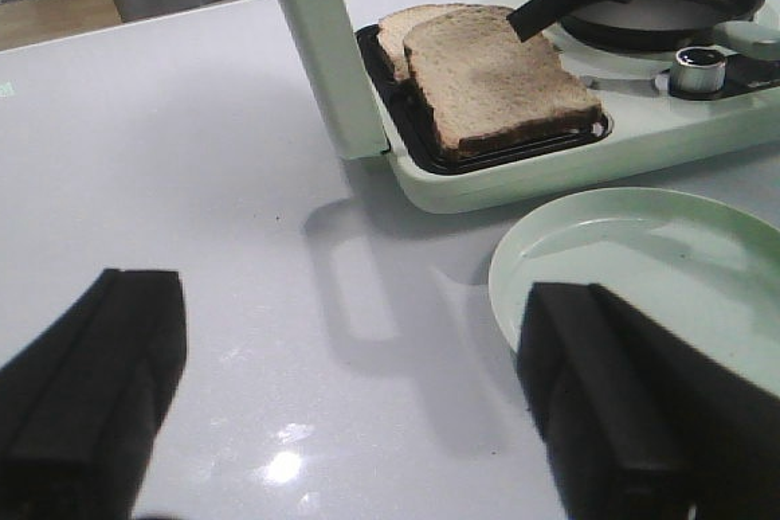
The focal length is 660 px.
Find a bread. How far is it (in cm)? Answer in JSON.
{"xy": [494, 90], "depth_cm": 45.1}
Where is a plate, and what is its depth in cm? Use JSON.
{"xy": [686, 257], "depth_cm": 40.7}
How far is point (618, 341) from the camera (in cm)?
9.1
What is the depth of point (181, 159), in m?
0.586
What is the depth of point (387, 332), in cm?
39.7
